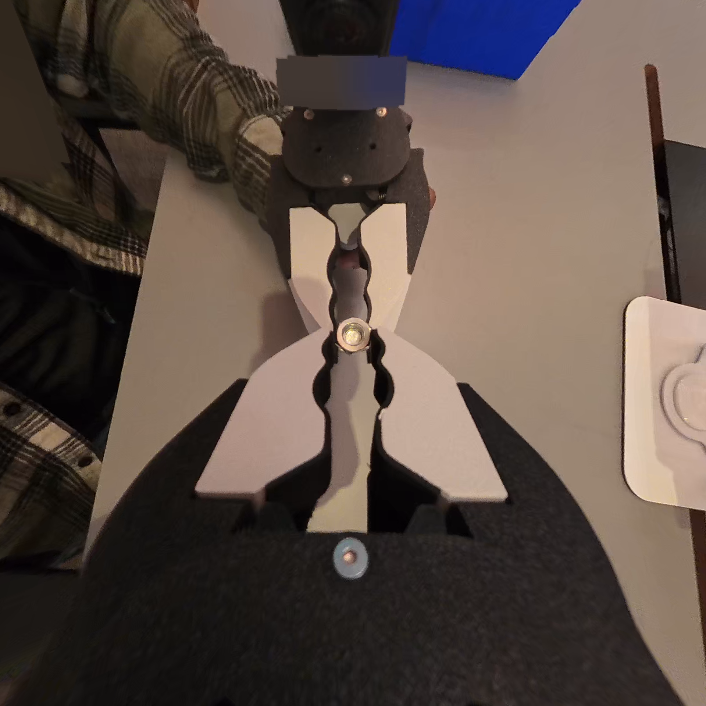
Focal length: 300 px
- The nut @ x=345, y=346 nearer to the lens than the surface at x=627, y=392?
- yes
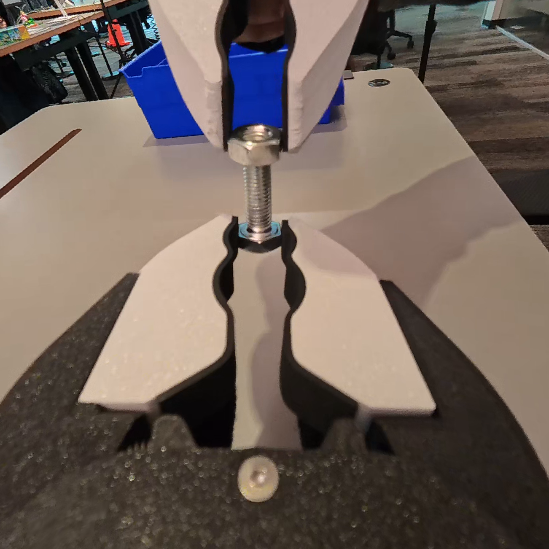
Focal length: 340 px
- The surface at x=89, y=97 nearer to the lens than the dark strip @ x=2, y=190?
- no
